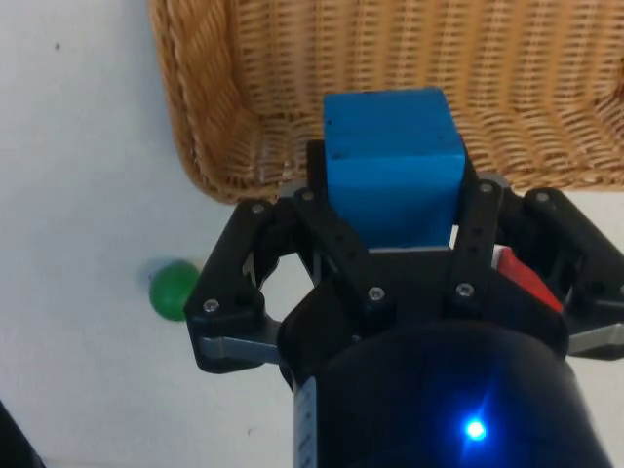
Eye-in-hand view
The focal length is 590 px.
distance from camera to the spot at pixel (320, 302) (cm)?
14.6 cm

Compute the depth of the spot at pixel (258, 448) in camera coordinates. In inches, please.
24.8 in

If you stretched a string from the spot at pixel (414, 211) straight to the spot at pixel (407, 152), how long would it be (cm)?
2.1 cm

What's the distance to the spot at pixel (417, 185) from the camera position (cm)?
18.5 cm

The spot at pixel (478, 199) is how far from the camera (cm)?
17.2 cm

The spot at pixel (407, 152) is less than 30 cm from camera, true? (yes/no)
yes

